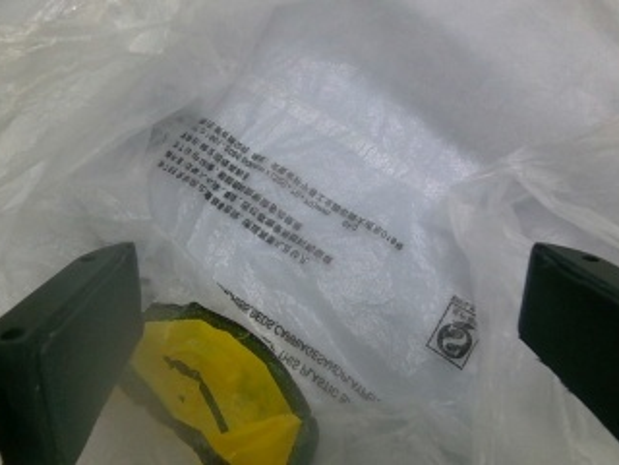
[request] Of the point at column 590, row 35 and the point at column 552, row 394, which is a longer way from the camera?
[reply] the point at column 590, row 35
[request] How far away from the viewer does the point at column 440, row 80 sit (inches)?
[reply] roughly 7 inches
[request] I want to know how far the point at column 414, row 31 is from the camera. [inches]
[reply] roughly 7 inches
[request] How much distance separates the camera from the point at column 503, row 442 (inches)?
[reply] roughly 5 inches
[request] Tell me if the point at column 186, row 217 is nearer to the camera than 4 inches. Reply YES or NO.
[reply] NO
